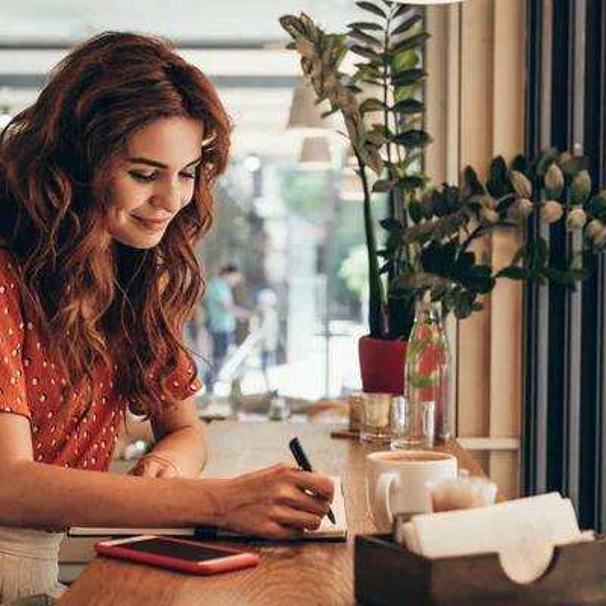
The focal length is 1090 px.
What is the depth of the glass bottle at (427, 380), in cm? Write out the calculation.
Edges: (436, 302), (436, 443)
True size across the line of sight: about 27.2 cm
Size in pixels = 443 - 302 = 141 px
Depth = focal length * true size / size in pixels = 1090 * 27.2 / 141 = 210.3 cm
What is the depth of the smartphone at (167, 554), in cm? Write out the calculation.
Edges: (106, 541), (247, 568)
True size across the line of sight: about 15.6 cm
Size in pixels = sqrt((247 - 106)^2 + (568 - 541)^2) = 144 px
Depth = focal length * true size / size in pixels = 1090 * 15.6 / 144 = 118.1 cm
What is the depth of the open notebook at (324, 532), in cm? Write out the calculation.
Edges: (69, 530), (348, 530)
True size across the line of sight: about 33.3 cm
Size in pixels = 348 - 69 = 279 px
Depth = focal length * true size / size in pixels = 1090 * 33.3 / 279 = 130.1 cm
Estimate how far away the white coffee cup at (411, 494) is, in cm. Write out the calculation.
Edges: (366, 473), (458, 473)
True size across the line of sight: about 10.2 cm
Size in pixels = 458 - 366 = 92 px
Depth = focal length * true size / size in pixels = 1090 * 10.2 / 92 = 120.8 cm
